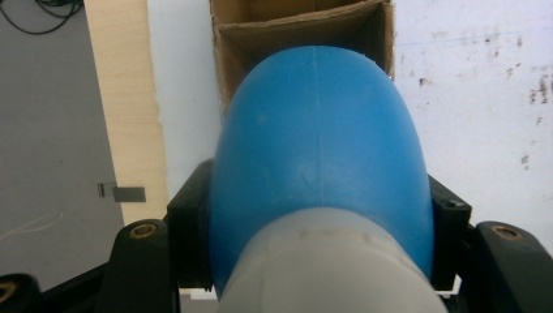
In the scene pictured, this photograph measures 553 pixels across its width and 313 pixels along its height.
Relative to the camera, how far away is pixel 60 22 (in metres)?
0.948

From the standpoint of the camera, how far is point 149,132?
354mm

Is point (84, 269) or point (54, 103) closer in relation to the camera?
point (54, 103)

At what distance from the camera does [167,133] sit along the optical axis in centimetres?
34.2

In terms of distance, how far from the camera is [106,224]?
1.056 metres

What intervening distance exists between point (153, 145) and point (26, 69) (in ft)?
3.259

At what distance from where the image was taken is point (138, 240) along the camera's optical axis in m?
0.065

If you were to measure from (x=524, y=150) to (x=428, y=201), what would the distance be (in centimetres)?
33.1

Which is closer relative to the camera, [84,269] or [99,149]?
[99,149]

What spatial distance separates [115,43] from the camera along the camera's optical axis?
0.340m

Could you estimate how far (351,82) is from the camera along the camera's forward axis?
7.7 cm

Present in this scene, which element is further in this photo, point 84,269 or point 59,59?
point 84,269

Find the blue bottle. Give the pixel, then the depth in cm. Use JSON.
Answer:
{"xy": [318, 150], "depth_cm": 6.9}

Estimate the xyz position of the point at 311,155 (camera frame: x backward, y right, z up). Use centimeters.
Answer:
(-6.9, 0.9, 0.0)

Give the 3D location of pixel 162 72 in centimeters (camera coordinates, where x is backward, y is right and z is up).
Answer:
(-33.1, -13.3, 9.9)

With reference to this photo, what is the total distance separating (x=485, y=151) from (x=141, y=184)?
1.363 ft

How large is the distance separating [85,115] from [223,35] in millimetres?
1043

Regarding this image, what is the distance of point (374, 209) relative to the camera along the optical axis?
0.219ft
